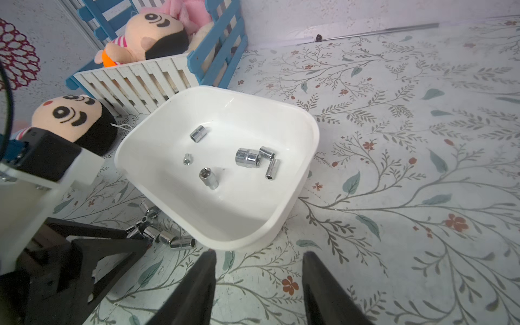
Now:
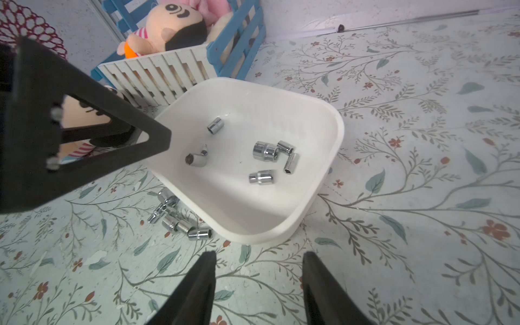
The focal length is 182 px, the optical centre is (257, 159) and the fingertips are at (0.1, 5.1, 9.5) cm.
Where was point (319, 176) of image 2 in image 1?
[297, 180]
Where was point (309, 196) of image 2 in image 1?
[288, 199]
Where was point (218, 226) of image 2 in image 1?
[200, 235]
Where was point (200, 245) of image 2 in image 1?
[183, 255]
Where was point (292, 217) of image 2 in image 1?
[272, 221]
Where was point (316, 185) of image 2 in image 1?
[294, 188]
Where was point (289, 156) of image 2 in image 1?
[271, 161]
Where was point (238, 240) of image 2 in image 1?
[221, 248]
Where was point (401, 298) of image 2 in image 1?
[376, 292]
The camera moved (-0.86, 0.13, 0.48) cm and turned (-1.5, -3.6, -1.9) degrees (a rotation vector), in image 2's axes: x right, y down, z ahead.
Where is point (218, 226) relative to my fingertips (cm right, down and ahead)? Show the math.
Same point in image 1: (200, 235)
Lens distortion: small
Without the rotation = (200, 235) rotated by (1.5, 3.6, 1.9) degrees = (211, 226)
Disparity in x = 211 - 218 = -7 px, too small to triangulate
Estimated depth: about 14.7 cm
Right of the camera: about -3.1 cm
Down from the camera: about 5.1 cm
From the fingertips = (right, down, depth) - fingertips = (-3.1, 5.1, 14.7) - (0.1, 5.1, 9.5) = (-3.2, 0.0, 5.2) cm
If I closed now, would that point be between the fingertips? no
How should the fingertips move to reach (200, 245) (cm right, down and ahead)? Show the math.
Same point in image 1: (183, 255)
Lens distortion: small
Without the rotation = (183, 255) rotated by (1.5, 3.6, 1.9) degrees = (194, 245)
Disparity in x = 194 - 200 = -6 px, too small to triangulate
Estimated depth: about 21.4 cm
Right of the camera: about -6.7 cm
Down from the camera: about 9.4 cm
From the fingertips = (right, down, depth) - fingertips = (-6.7, 9.4, 21.4) - (0.1, 5.1, 9.5) = (-6.8, 4.3, 11.9) cm
If I closed now, would that point be between the fingertips? no
